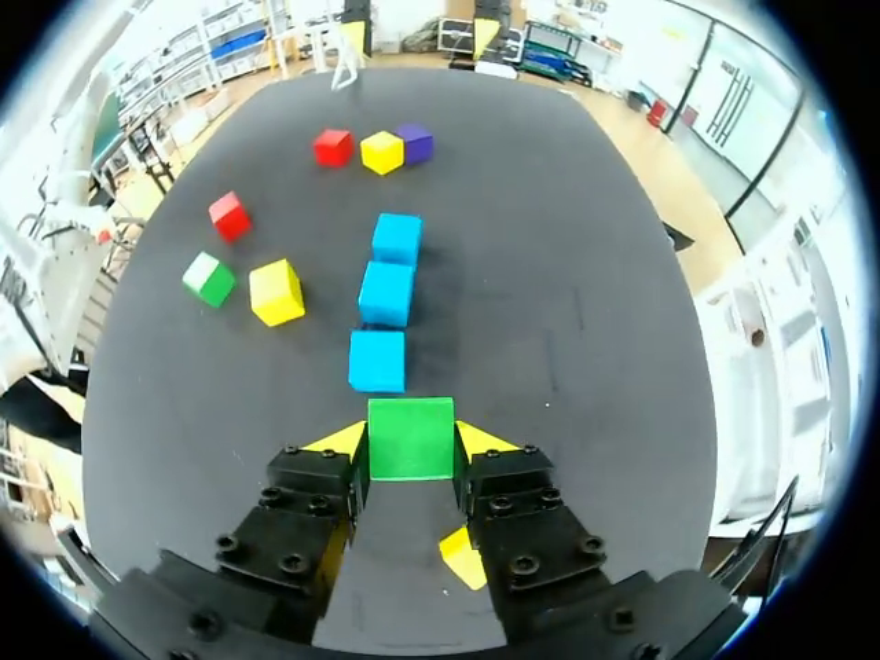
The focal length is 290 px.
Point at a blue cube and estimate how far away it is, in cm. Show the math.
Pixel: (377, 363)
Edges: (349, 361), (403, 361)
Size in the image = 403 − 349 = 54 px
Real size ≈ 2.9 cm
Distance = focal length × real size ÷ size in the image = 290 × 2.9 ÷ 54 = 15.6 cm
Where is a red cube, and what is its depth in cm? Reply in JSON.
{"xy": [334, 145], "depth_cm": 24.1}
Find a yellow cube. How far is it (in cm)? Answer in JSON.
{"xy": [277, 292], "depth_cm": 17.0}
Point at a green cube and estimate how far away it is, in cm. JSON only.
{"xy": [410, 432], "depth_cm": 9.6}
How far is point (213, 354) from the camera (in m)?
0.18
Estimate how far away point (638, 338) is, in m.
0.20
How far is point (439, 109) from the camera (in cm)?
32.9
